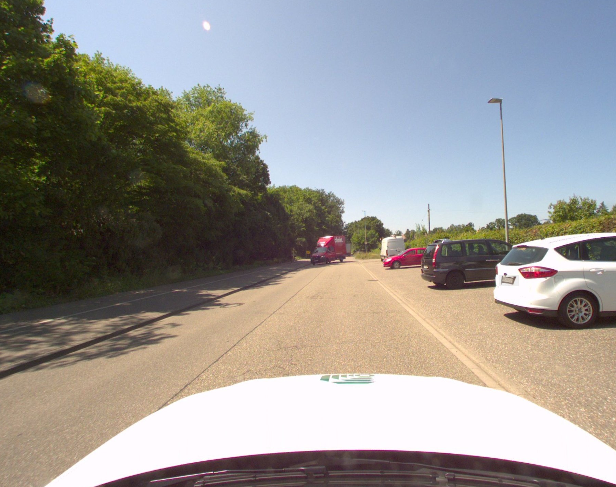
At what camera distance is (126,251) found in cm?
1652

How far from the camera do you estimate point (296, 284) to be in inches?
631

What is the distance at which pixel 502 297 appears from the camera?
20.4 ft

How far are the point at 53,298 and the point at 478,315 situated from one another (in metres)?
13.0

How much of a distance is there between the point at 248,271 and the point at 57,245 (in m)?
15.5

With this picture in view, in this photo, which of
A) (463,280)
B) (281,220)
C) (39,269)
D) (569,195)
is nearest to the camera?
(463,280)

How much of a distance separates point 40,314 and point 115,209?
6277mm

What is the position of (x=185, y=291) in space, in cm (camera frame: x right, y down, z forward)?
(-510, 204, 1476)

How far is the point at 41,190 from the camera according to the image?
12.7 metres

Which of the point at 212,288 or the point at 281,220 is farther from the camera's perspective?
the point at 281,220

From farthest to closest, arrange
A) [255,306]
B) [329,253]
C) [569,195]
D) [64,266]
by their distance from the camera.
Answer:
[329,253] → [569,195] → [64,266] → [255,306]

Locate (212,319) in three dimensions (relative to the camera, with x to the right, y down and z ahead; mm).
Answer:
(-2281, 1839, 8399)

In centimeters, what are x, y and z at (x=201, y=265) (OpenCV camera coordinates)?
(-690, 147, 2275)

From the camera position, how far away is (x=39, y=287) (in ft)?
40.2

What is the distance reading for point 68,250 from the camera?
1487 centimetres

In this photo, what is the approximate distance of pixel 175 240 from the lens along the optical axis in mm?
22994

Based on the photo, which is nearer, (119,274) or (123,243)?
(123,243)

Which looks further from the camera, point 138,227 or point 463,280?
point 138,227

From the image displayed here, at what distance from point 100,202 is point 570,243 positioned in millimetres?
15431

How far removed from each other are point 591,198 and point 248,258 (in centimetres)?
3043

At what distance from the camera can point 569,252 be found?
17.2 ft

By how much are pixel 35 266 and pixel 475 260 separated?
49.0 feet

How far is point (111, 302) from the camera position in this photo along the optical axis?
39.5 ft
